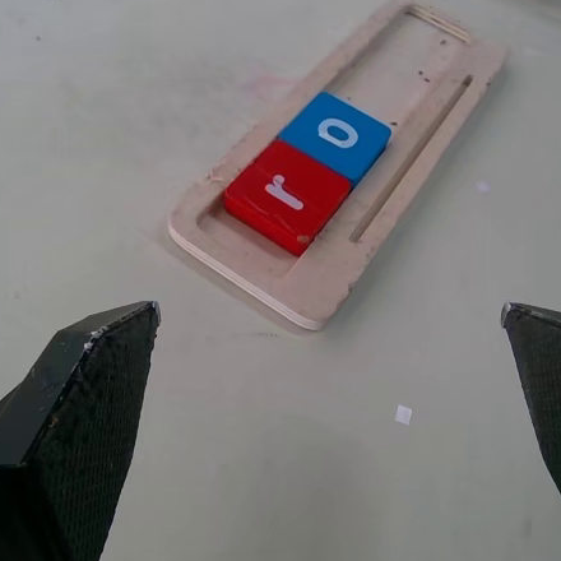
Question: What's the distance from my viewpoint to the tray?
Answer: 7 in

